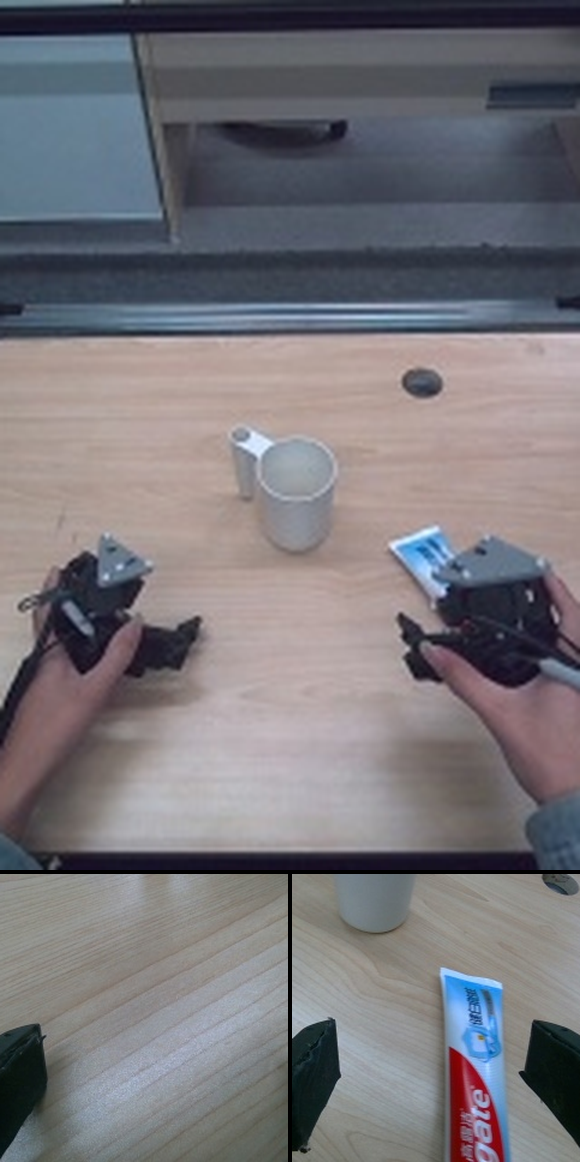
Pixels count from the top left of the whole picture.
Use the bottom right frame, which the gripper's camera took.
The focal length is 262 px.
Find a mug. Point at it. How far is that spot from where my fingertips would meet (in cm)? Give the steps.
Where the fingertips would meet: pixel (430, 1033), depth ~ 11.2 cm
Mug: pixel (375, 898), depth ~ 21.0 cm
Ahead = object depth - fingertip depth = 21.0 - 11.2 = 9.8 cm
Right of the fingertips ~ -3.7 cm
Down from the fingertips ~ -10.3 cm
Total distance = sqrt(ahead**2 + right**2 + down**2) = sqrt(9.8**2 + (-3.7)**2 + (-10.3)**2) = 14.7 cm
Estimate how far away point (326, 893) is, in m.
0.266
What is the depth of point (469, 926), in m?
0.271
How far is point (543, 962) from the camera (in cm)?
26.1
